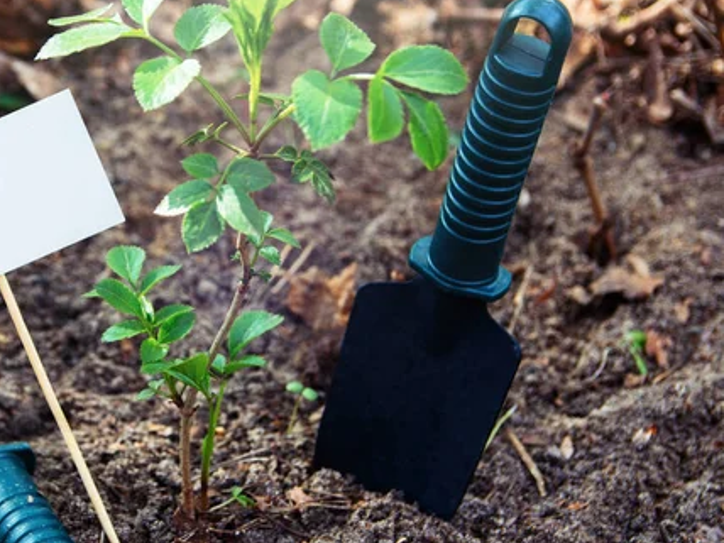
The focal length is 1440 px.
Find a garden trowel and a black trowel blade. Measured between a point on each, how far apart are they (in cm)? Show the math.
Garden trowel: pixel (442, 315), depth ≈ 62.5 cm
Black trowel blade: pixel (416, 393), depth ≈ 64.2 cm
Gap across the image ≈ 3.7 cm
Depth gap = 64.2 − 62.5 = 1.7 cm
Straight-line distance = √(gap across the image² + depth gap²) = √(3.7² + 1.7²) = 4.1 cm
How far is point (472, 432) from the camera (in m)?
0.628
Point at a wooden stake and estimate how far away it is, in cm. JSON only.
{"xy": [60, 413], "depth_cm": 60.1}
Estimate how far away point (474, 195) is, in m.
0.575
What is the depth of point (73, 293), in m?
0.791
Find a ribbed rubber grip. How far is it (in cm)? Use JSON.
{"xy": [496, 154], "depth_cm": 56.3}
